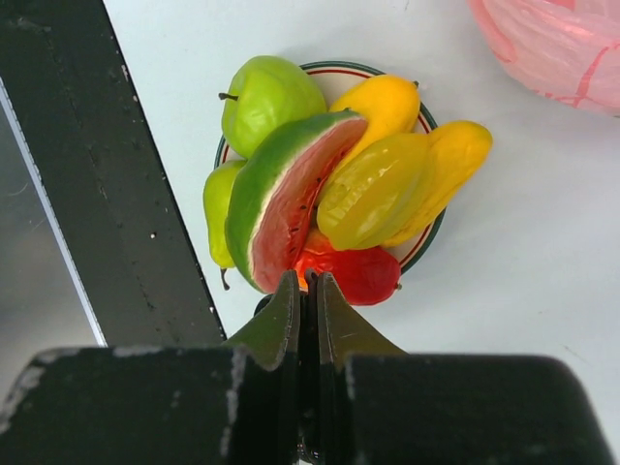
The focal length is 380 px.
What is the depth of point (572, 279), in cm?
33.2
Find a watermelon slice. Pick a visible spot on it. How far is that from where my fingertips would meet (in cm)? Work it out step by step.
Where the fingertips would meet: at (311, 277), depth ≈ 14.9 cm
Watermelon slice: at (276, 188), depth ≈ 23.1 cm
Forward = object depth − fingertip depth = 23.1 − 14.9 = 8.2 cm
Right of the fingertips ≈ -2.2 cm
Down from the fingertips ≈ -4.5 cm
Distance = √(forward² + right² + down²) = √(8.2² + (-2.2)² + (-4.5)²) = 9.6 cm
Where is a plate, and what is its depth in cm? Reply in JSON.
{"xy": [334, 77], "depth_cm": 31.6}
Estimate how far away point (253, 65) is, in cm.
26.5
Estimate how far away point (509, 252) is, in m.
0.34
